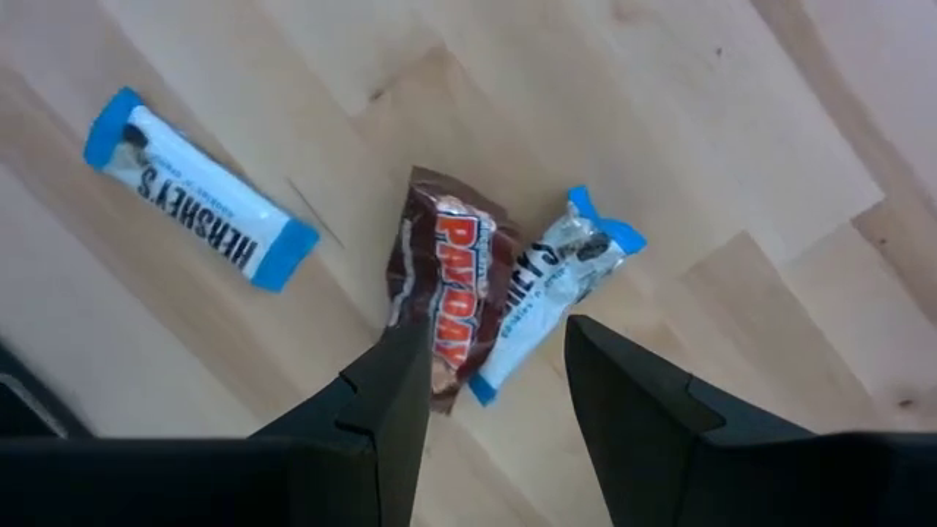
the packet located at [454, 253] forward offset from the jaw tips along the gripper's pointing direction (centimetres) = 5.3
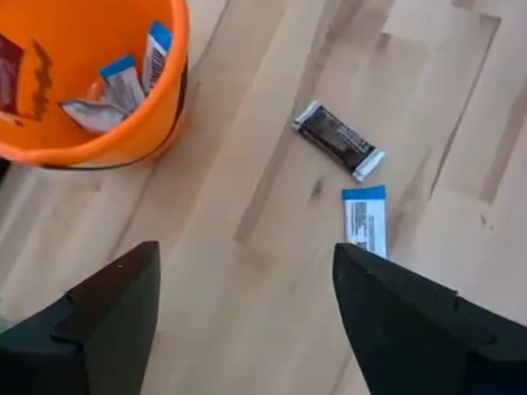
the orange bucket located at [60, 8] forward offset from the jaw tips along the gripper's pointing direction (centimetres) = 26.9
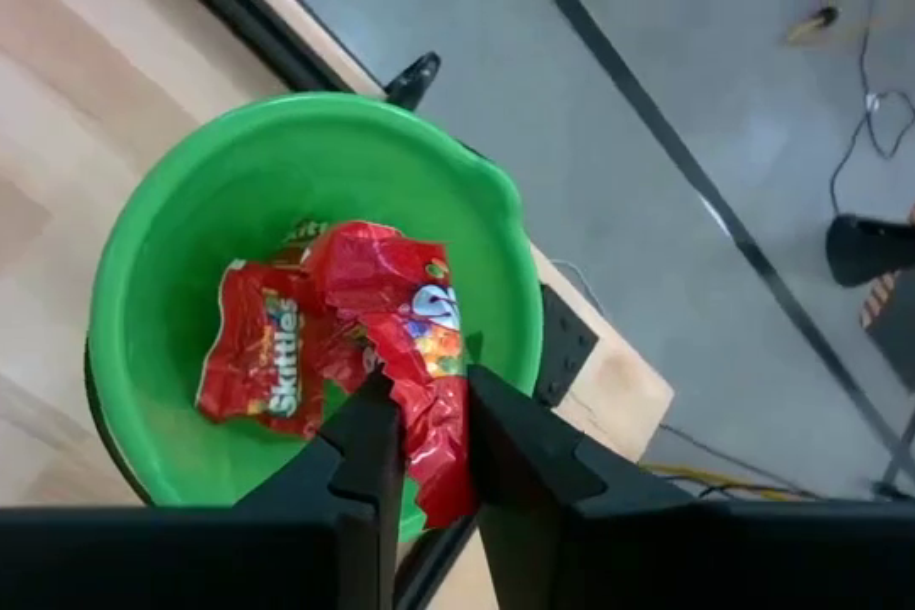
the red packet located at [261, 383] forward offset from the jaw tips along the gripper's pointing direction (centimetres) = 13.2
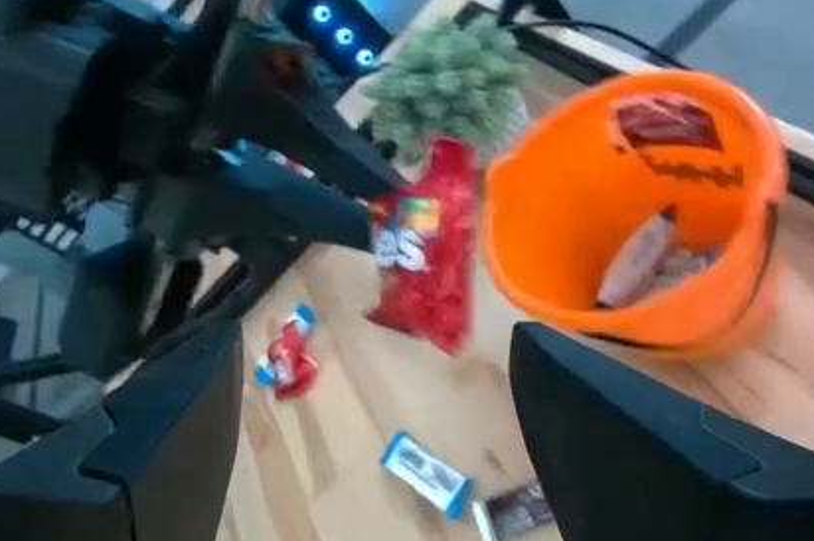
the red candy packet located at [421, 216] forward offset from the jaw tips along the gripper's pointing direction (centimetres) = 7.2
